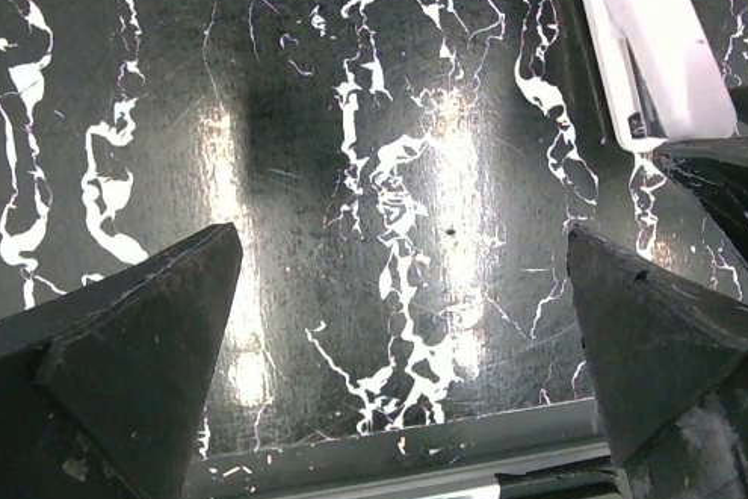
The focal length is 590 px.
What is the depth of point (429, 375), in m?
0.317
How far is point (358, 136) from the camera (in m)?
0.294
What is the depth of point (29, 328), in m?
0.082
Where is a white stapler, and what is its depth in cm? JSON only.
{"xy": [665, 89], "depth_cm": 25.7}
